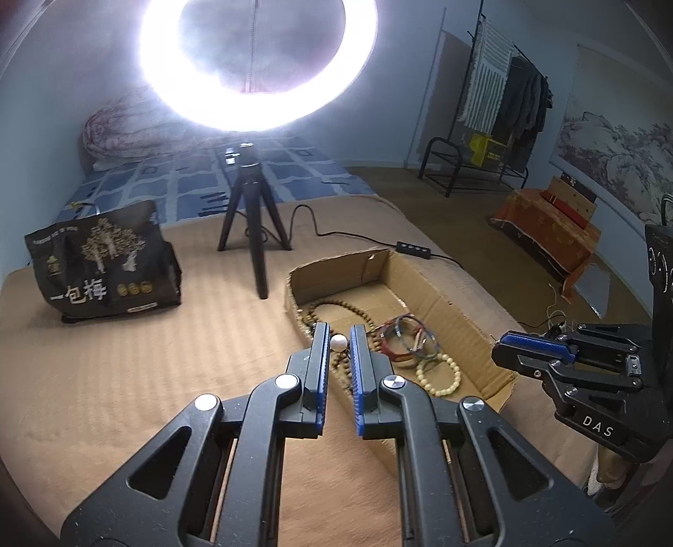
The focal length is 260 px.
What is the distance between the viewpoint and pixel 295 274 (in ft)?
0.985

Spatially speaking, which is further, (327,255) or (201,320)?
(327,255)

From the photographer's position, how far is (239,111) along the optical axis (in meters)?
0.233

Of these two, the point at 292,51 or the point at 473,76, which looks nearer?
the point at 292,51

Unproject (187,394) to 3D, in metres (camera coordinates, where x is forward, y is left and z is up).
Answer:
(0.215, 0.159, -0.136)

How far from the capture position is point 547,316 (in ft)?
2.878

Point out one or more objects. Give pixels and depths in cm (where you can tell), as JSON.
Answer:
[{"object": "pale bead bracelet", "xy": [439, 374]}, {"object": "black tripod", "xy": [252, 235], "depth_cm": 32.1}, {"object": "tan blanket", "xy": [126, 357], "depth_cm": 22.0}, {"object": "white pearl stud earring", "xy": [338, 343]}, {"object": "black printed bag", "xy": [105, 265]}, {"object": "cardboard box", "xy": [458, 332], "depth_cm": 29.1}]

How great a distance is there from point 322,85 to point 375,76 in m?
1.615

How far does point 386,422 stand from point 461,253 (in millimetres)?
1239

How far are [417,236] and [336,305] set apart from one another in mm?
292

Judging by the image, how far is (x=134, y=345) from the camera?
0.236 m

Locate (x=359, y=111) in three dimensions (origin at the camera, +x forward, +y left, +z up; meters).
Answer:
(1.560, -0.149, 1.062)

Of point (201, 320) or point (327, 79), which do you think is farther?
point (201, 320)

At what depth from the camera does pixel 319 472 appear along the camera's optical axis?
18.3cm

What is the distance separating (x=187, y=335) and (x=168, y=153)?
86.8cm

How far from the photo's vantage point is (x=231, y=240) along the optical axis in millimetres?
426

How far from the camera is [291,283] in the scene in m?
0.301

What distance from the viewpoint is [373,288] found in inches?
14.93
